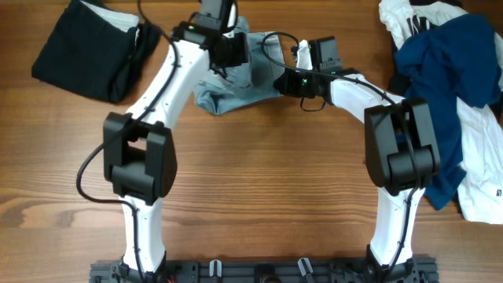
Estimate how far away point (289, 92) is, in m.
0.88
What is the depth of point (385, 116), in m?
0.54
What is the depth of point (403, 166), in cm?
53.5
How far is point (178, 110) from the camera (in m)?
0.57
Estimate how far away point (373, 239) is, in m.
0.69
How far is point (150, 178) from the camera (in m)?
0.52
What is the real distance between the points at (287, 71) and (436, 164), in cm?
43.3
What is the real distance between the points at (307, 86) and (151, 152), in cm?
47.0
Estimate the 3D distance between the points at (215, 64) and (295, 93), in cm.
21.5
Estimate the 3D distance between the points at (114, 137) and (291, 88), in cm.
49.3
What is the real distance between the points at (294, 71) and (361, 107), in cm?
29.5
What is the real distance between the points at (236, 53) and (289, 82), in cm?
16.2
